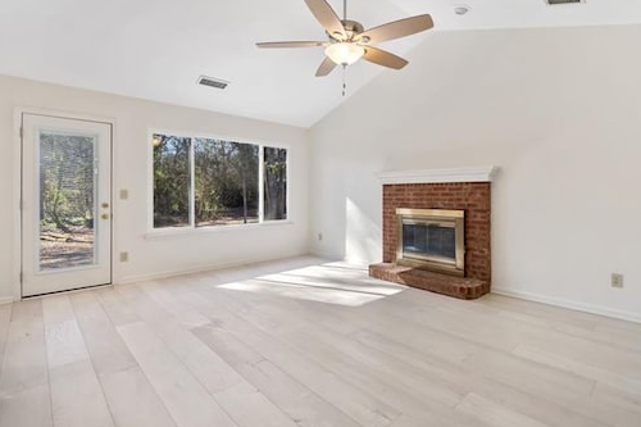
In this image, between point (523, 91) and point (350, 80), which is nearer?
point (523, 91)

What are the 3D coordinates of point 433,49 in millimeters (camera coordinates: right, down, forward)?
(1447, -2090, 4305)

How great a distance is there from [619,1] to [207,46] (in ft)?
12.4

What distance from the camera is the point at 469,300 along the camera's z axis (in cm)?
373

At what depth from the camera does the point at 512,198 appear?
3.80 metres

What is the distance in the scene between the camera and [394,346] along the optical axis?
2676mm

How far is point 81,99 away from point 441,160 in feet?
14.4

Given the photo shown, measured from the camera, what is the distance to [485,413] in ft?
6.13

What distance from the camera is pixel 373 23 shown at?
12.4 ft

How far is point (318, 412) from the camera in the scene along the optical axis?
193cm

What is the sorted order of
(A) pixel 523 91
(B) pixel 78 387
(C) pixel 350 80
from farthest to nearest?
1. (C) pixel 350 80
2. (A) pixel 523 91
3. (B) pixel 78 387

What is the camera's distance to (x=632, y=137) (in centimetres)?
299

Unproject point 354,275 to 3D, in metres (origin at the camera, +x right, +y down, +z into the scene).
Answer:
(0.48, 0.83, 4.88)

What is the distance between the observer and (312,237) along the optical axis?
256 inches

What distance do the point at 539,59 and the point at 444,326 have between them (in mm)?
2883

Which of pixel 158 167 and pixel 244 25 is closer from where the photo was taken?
pixel 244 25

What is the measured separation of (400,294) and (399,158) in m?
1.95

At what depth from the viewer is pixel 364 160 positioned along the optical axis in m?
5.45

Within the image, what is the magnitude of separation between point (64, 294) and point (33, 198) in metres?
1.11

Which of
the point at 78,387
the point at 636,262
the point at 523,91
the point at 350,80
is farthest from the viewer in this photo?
the point at 350,80

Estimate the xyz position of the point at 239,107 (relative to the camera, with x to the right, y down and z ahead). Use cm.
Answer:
(-120, -159, 526)

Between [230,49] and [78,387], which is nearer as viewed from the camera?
[78,387]

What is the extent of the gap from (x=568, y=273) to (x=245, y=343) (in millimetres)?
3154
